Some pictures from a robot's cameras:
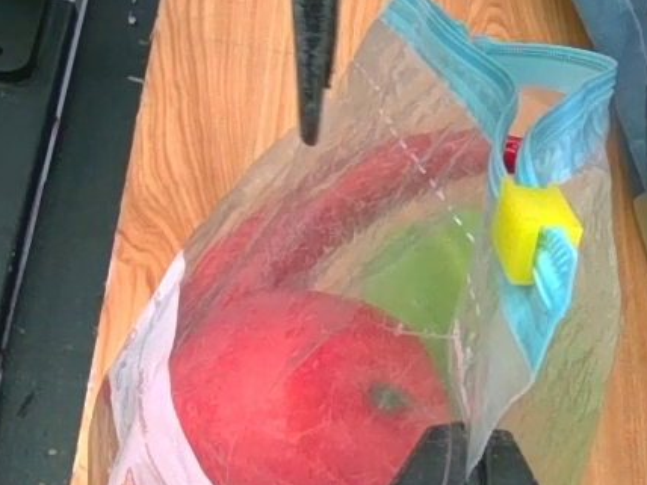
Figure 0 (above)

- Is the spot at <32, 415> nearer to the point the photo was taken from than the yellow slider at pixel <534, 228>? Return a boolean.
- False
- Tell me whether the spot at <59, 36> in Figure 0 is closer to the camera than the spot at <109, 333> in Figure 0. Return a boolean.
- False
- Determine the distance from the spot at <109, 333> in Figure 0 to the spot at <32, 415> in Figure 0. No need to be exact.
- 2 in.
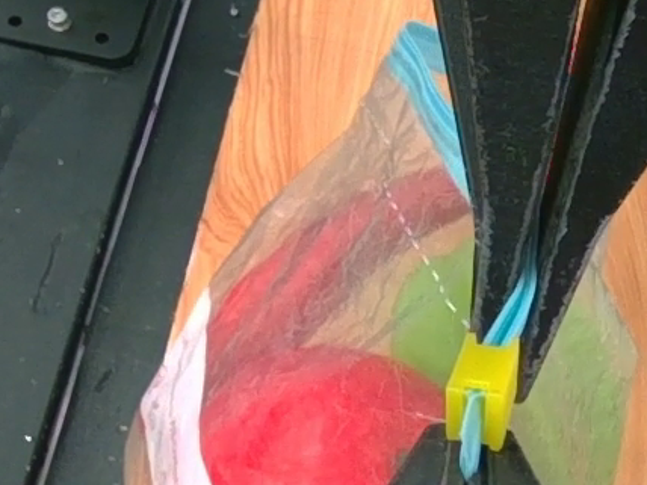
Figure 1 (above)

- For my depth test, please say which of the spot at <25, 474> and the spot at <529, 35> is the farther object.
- The spot at <25, 474>.
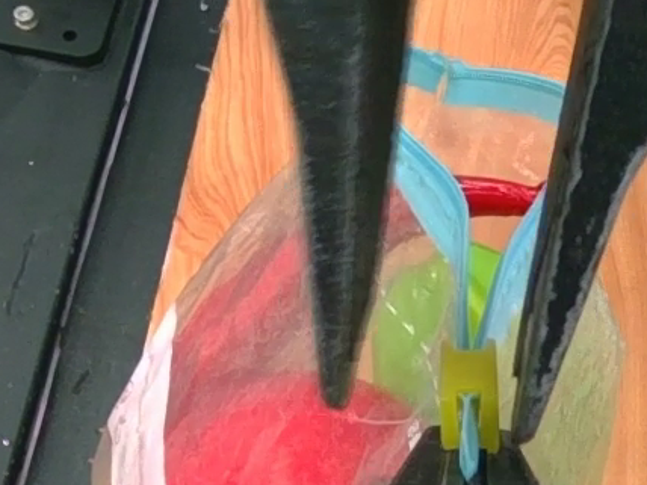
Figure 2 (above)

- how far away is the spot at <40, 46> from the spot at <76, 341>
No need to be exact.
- 6 in.
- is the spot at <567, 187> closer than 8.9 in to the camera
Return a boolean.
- True
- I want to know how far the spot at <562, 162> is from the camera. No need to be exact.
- 4 in.
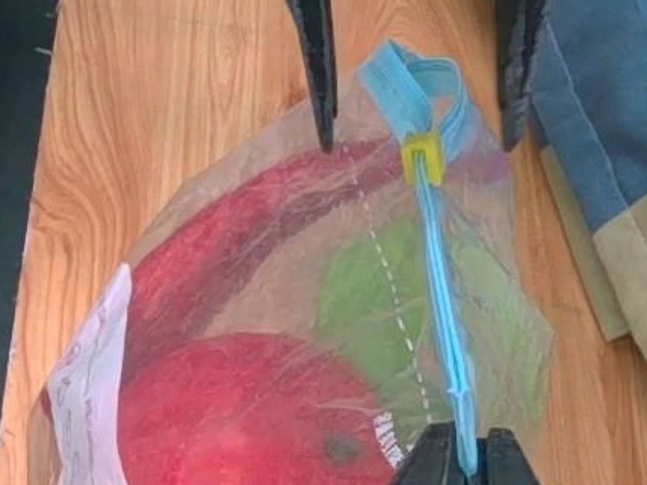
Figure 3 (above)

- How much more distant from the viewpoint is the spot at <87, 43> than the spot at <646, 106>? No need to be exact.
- 3 in.
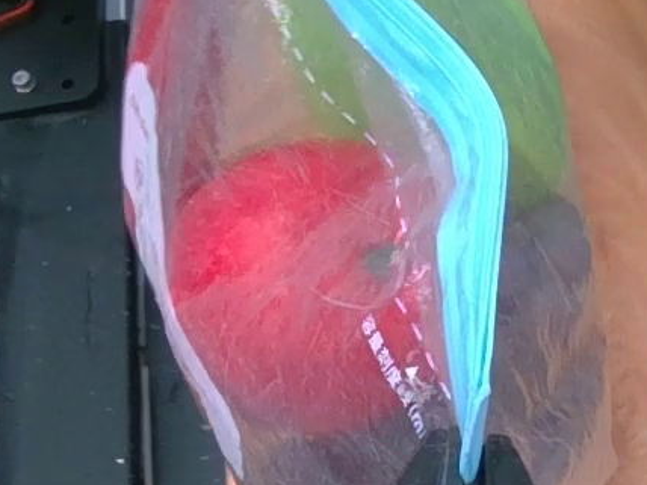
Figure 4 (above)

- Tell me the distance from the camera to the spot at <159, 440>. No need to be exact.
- 17 in.
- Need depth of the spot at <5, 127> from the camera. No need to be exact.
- 20 in.
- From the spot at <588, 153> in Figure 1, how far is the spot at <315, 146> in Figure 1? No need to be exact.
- 13 in.
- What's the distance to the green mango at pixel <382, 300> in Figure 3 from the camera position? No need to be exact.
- 9 in.
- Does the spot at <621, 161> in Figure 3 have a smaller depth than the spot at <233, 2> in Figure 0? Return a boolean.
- True
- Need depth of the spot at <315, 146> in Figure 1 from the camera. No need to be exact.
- 19 in.
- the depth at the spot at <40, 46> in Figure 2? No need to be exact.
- 19 in.
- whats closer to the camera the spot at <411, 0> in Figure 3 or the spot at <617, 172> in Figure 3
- The spot at <617, 172> in Figure 3.
